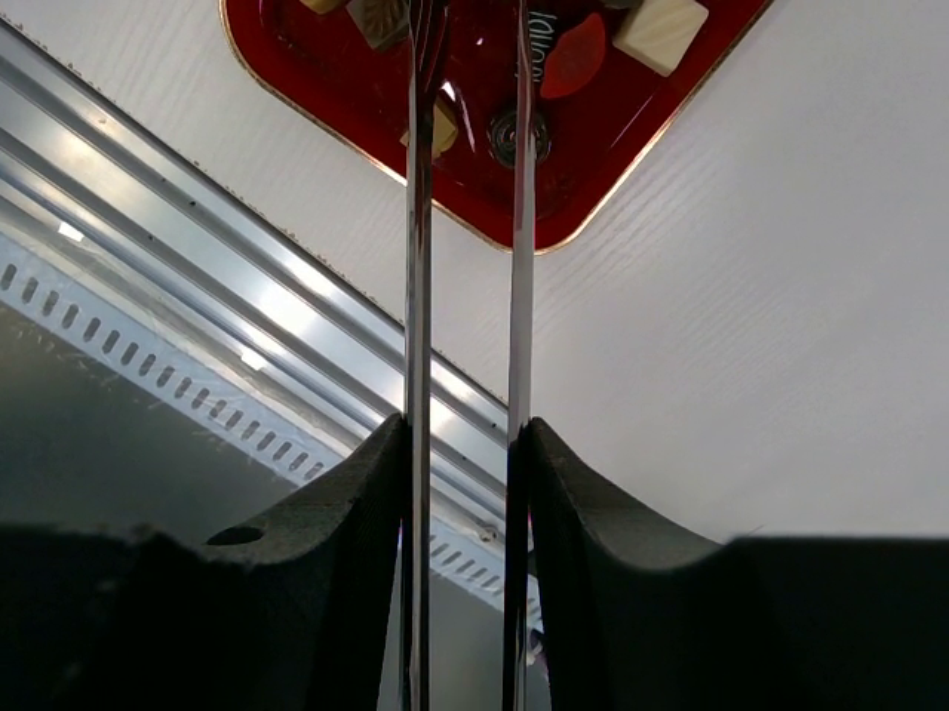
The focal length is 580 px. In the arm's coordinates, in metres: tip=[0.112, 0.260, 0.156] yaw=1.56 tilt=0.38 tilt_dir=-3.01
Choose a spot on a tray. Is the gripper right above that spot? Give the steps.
Tray: pixel (593, 163)
Spot straight below the gripper: (489, 248)
Offset right in the image ≈ 0.045 m
Offset up in the image ≈ 0.041 m
Image right, in the arm's axes = (cos(yaw), sin(yaw)) = (cos(1.56), sin(1.56)) = (0.011, 1.000)
Image up, in the arm's axes = (-sin(yaw), cos(yaw)) = (-1.000, 0.011)
Move = offset right * image right + offset up * image up = 0.045 * (0.011, 1.000) + 0.041 * (-1.000, 0.011) = (-0.041, 0.045) m
New position = tip + move = (0.112, 0.260) + (-0.041, 0.045) = (0.071, 0.305) m
Distance to move = sqrt((-0.041)^2 + 0.045^2) = 0.061 m
Lined up (within 0.02 m)? 0.061 >= 0.02, so no
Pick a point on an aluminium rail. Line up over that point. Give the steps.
Aluminium rail: pixel (223, 282)
Spot straight below the gripper: (489, 248)
Offset right in the image ≈ -0.134 m
Offset up in the image ≈ -0.020 m
Image right, in the arm's axes = (cos(yaw), sin(yaw)) = (cos(1.56), sin(1.56)) = (0.011, 1.000)
Image up, in the arm's axes = (-sin(yaw), cos(yaw)) = (-1.000, 0.011)
Move = offset right * image right + offset up * image up = -0.134 * (0.011, 1.000) + (-0.020) * (-1.000, 0.011) = (0.019, -0.134) m
New position = tip + move = (0.112, 0.260) + (0.019, -0.134) = (0.131, 0.126) m
Distance to move = sqrt(0.019^2 + (-0.134)^2) = 0.135 m
Lined up before moving (within 0.02 m)? 0.135 >= 0.02, so no
